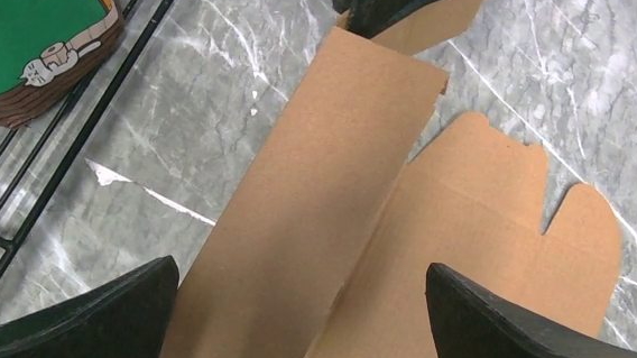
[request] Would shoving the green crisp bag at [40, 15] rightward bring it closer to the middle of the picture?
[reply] Yes.
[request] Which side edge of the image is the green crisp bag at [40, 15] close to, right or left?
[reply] Left.
